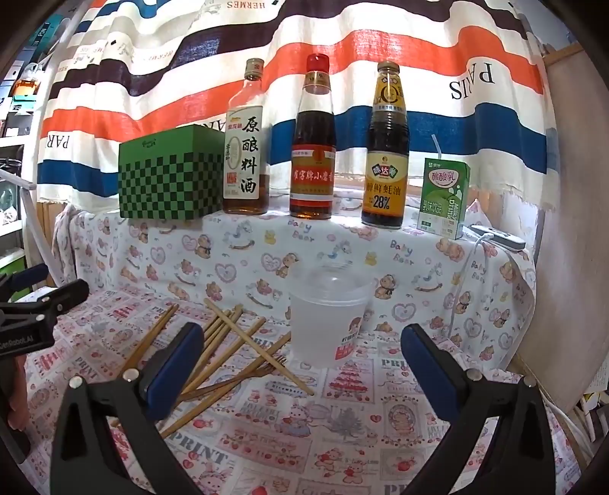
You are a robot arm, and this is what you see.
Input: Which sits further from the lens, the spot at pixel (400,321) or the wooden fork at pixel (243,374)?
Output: the spot at pixel (400,321)
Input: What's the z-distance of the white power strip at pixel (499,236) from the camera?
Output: 25.5 cm
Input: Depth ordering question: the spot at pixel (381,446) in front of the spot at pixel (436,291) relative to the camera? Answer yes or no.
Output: yes
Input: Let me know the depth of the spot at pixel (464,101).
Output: 23.4 cm
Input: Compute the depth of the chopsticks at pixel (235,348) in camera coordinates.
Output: 26.0 cm
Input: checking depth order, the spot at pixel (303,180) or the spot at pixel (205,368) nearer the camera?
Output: the spot at pixel (205,368)
